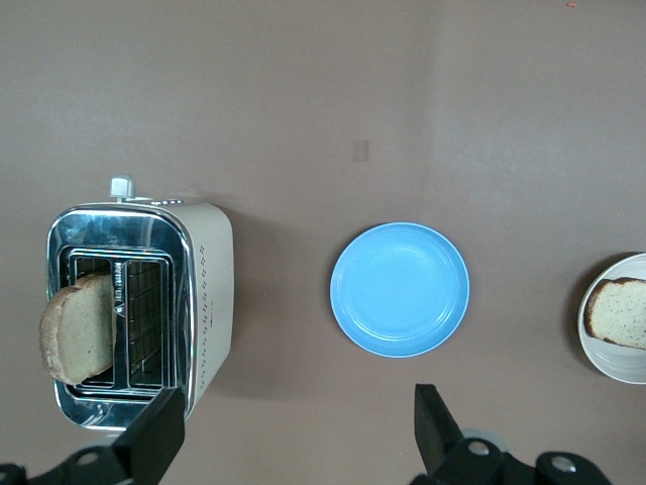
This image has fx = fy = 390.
The left/right displacement of the bread slice at column 77, row 323 relative to the tool tip is 23.3 centimetres left.
Of the blue plate at column 400, row 277 and the toaster at column 165, row 252, the fingers are closer to the toaster.
The approach-axis offset between the TCP and the bread slice at column 77, row 323 is 21.2 centimetres.
